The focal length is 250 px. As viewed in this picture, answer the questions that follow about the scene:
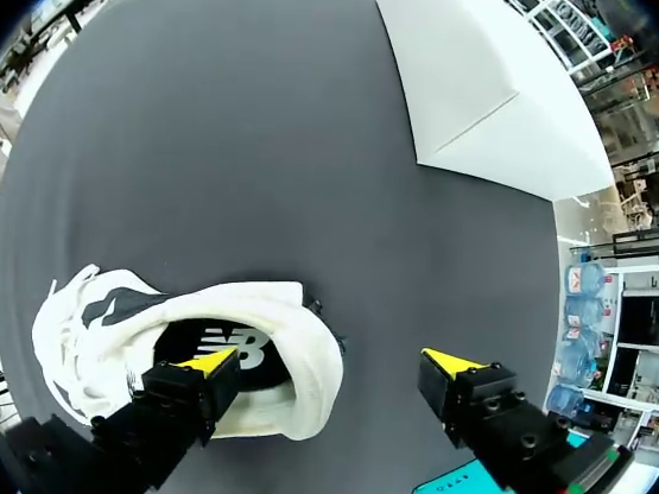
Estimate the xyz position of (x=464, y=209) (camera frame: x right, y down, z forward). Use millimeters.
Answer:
(149, -43, 245)

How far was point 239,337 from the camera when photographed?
0.485 ft

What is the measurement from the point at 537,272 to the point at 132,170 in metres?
0.51

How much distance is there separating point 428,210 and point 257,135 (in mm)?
178

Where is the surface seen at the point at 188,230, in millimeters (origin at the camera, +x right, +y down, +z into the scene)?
(-117, -15, 183)

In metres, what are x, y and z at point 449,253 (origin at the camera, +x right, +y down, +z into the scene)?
(0.122, 0.005, 0.233)

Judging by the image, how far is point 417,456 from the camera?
0.657ft

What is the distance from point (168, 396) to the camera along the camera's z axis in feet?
0.20

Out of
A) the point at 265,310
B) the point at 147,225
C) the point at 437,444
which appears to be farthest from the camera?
the point at 437,444

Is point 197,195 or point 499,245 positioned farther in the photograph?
point 499,245

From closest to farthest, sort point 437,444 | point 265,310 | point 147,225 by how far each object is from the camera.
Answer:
point 265,310 < point 147,225 < point 437,444

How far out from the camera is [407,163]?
9.25 inches

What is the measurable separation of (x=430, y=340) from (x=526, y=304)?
0.18 m

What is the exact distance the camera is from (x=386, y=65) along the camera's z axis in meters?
0.25

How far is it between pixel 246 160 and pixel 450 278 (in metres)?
0.22

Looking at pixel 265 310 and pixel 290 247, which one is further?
pixel 290 247

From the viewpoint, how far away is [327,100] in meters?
0.23

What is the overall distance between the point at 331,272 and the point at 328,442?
0.542 ft

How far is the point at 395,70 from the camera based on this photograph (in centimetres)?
25.3

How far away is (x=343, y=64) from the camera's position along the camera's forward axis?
23.7 cm

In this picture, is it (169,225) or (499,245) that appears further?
(499,245)

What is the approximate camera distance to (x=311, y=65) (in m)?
0.23

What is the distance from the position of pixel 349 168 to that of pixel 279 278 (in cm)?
11.6
